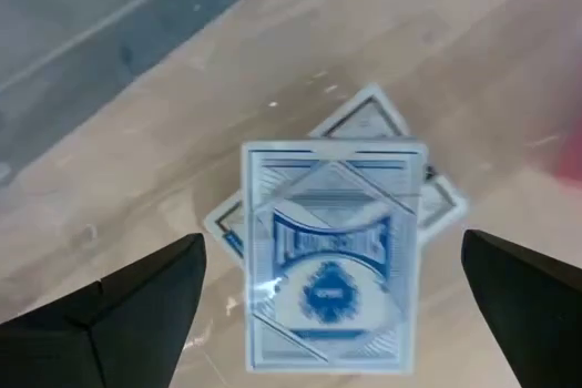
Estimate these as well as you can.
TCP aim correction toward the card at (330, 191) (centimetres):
0.3 to the left and 1.1 up
